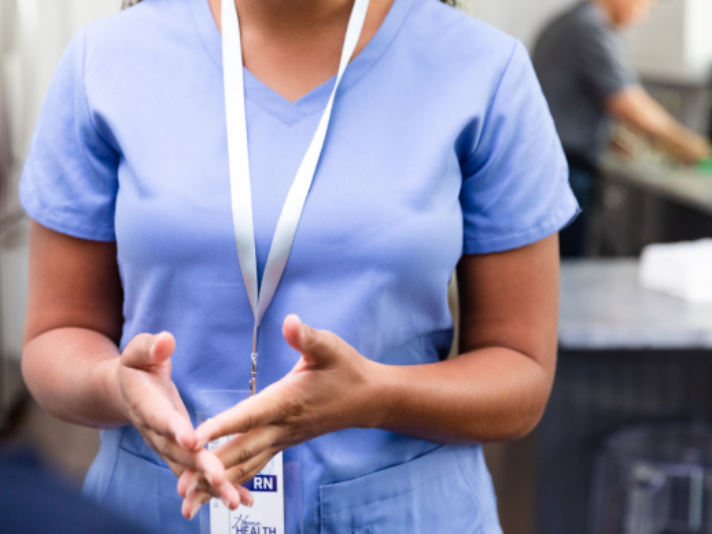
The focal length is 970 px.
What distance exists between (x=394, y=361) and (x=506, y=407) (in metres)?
0.12

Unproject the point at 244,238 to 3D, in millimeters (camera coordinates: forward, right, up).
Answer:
(843, -97, 25)

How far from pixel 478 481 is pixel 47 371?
0.44 meters

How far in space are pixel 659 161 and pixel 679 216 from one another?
94cm

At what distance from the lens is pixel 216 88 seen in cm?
91

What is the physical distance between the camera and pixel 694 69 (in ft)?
14.7

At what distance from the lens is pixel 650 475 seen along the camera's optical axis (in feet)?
6.68

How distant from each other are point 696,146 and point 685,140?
0.17 ft

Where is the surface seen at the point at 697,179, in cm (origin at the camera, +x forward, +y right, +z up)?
(371, 129, 33)

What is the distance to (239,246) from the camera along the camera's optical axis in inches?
33.3

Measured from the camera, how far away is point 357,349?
2.91 ft

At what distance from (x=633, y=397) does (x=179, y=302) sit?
1.53 meters

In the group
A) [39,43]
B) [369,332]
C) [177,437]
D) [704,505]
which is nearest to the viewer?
[177,437]

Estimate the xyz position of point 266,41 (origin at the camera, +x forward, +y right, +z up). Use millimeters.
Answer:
(937, -87, 219)

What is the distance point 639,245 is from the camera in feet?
12.7

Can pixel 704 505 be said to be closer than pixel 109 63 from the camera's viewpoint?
No

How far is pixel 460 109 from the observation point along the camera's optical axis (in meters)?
0.90

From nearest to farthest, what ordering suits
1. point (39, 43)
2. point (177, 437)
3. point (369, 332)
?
point (177, 437)
point (369, 332)
point (39, 43)

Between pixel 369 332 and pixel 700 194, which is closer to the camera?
pixel 369 332

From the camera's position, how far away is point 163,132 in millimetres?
885

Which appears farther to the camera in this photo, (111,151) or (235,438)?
(111,151)

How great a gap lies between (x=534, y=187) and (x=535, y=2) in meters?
4.91

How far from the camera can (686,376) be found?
2.17 m
